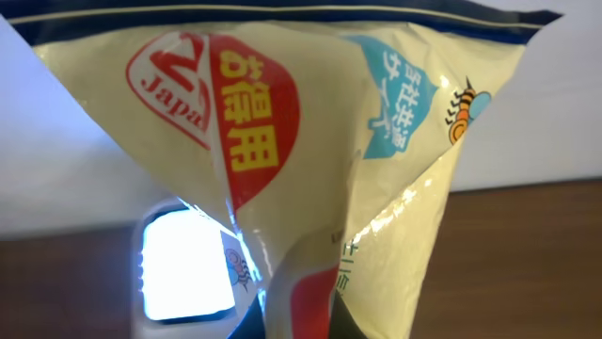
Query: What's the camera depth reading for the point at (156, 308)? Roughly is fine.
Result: About 22 centimeters
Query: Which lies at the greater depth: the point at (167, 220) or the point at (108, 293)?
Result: The point at (108, 293)
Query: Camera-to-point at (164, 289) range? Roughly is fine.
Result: About 23 centimeters
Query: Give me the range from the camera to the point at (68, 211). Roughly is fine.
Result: About 35 centimeters
